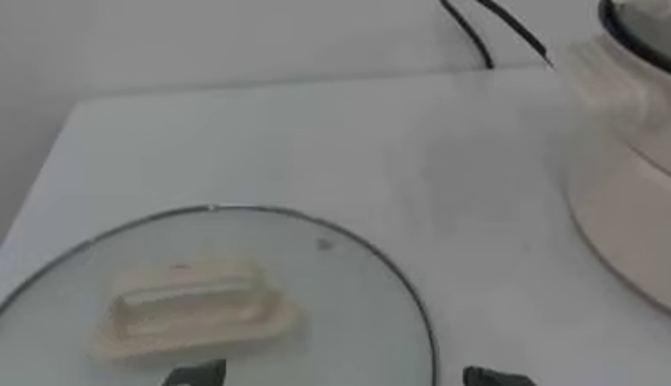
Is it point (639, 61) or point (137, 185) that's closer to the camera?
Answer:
point (639, 61)
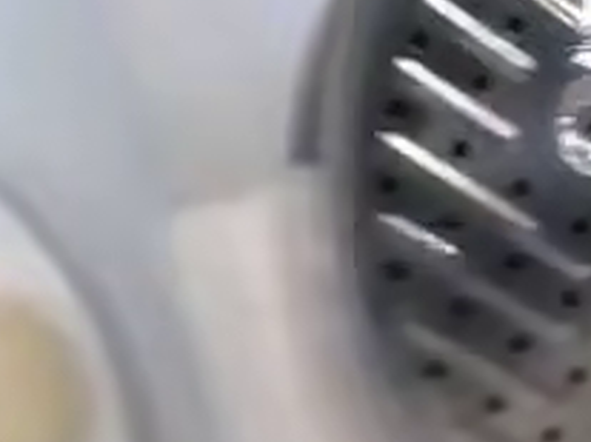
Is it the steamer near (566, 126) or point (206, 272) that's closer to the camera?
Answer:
point (206, 272)
